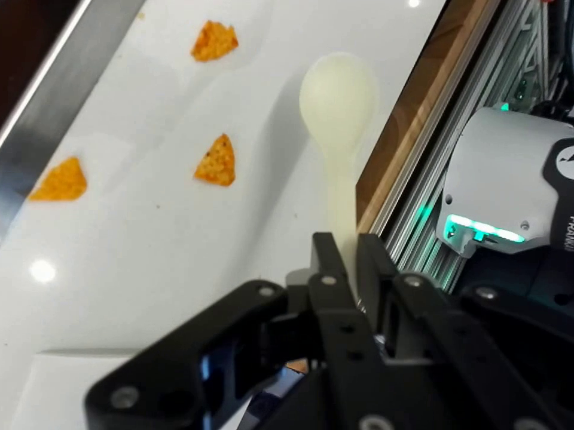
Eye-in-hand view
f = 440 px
(1) What's the depth to the spoon seen at (339, 151)?
Solution: 7.6 inches
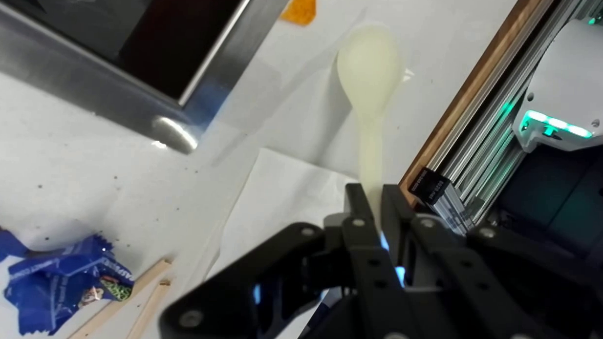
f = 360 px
(2) What's the depth to the blue wrapper seen at (64, 281)?
Solution: 5.7 inches
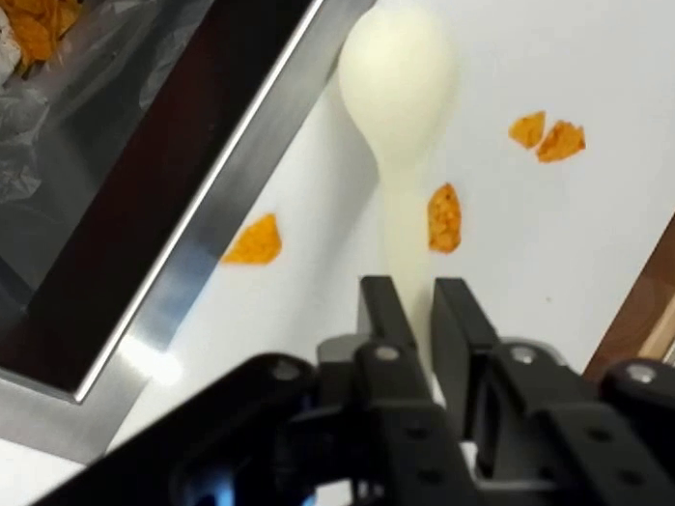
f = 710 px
(3) What's the depth to point (551, 477)?
Solution: 4.0 inches
